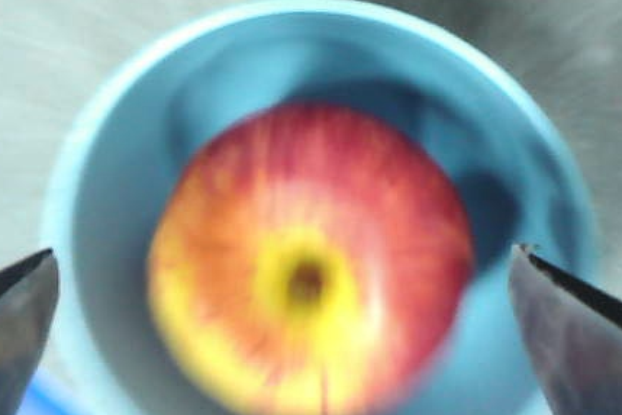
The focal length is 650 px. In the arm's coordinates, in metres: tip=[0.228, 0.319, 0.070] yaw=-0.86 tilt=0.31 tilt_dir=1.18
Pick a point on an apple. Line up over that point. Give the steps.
Apple: at (312, 261)
Spot straight below the gripper: (297, 255)
Offset right in the picture ≈ 0.002 m
Offset up in the picture ≈ -0.002 m
Picture right, in the arm's axes = (cos(yaw), sin(yaw)) = (cos(-0.86), sin(-0.86)) = (0.652, -0.758)
Picture up, in the arm's axes = (-sin(yaw), cos(yaw)) = (0.758, 0.652)
Move = offset right × picture right + offset up × picture up = 0.002 × (0.652, -0.758) + (-0.002) × (0.758, 0.652) = (0.000, -0.003) m
Target = tip + move = (0.228, 0.319) + (0.000, -0.003) = (0.228, 0.316) m
Length of the move = √(0.000² + (-0.003)²) = 0.003 m
Lined up before the move (within 0.02 m)? 0.003 < 0.02, so yes
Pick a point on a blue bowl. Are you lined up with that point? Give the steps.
Blue bowl: at (238, 61)
Spot straight below the gripper: (297, 255)
Offset right in the picture ≈ -0.020 m
Offset up in the picture ≈ 0.042 m
Picture right, in the arm's axes = (cos(yaw), sin(yaw)) = (cos(-0.86), sin(-0.86)) = (0.652, -0.758)
Picture up, in the arm's axes = (-sin(yaw), cos(yaw)) = (0.758, 0.652)
Move = offset right × picture right + offset up × picture up = -0.020 × (0.652, -0.758) + 0.042 × (0.758, 0.652) = (0.019, 0.043) m
Target = tip + move = (0.228, 0.319) + (0.019, 0.043) = (0.247, 0.362) m
Length of the move = √(0.019² + 0.043²) = 0.047 m
Lined up (within 0.02 m)? 0.047 ≥ 0.02, so no
